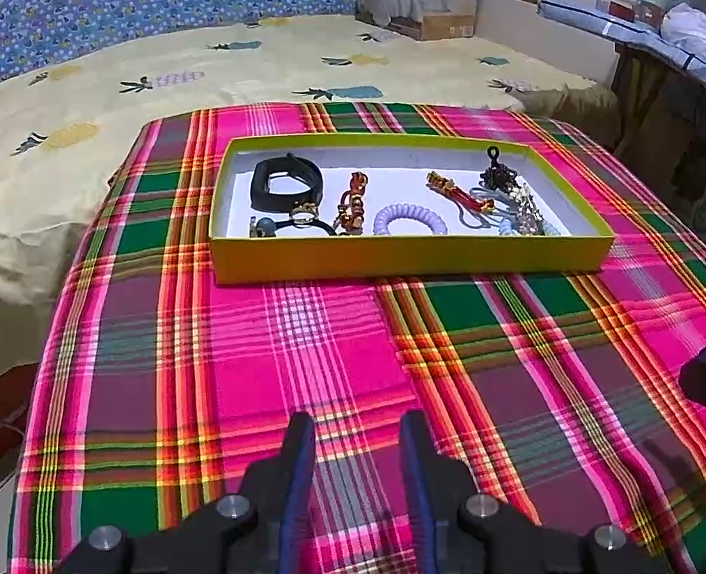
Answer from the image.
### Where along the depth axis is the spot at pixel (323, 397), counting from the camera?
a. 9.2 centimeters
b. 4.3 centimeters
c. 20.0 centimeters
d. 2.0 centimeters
c

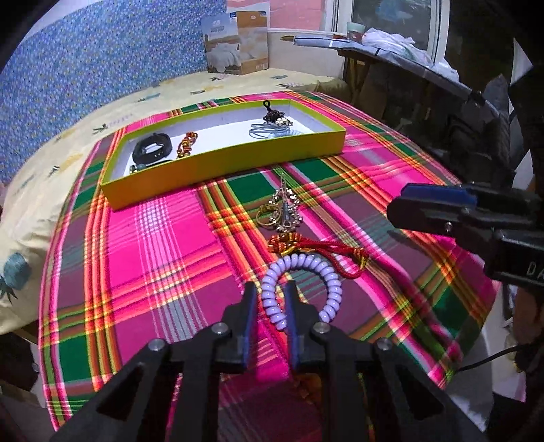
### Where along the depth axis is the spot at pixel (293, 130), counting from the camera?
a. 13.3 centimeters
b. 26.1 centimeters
b

